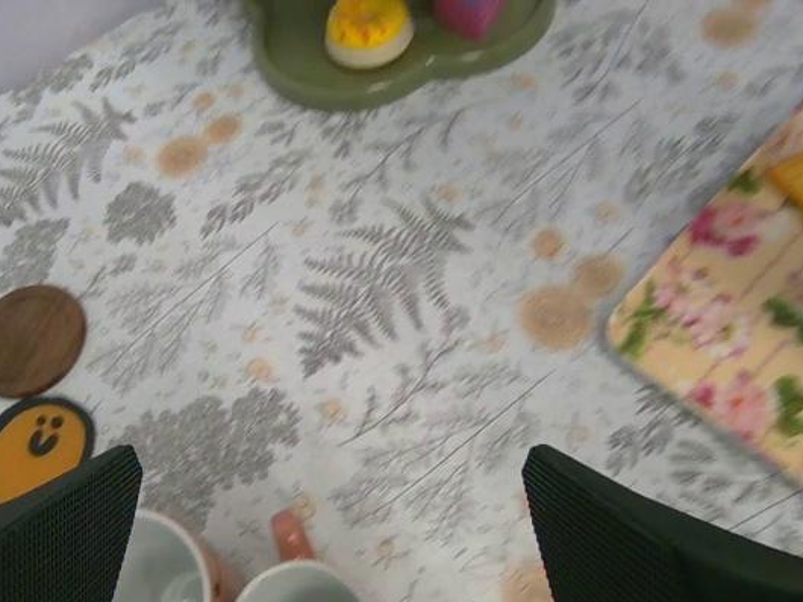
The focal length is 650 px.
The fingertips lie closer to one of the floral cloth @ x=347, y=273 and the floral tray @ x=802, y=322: the floral cloth.
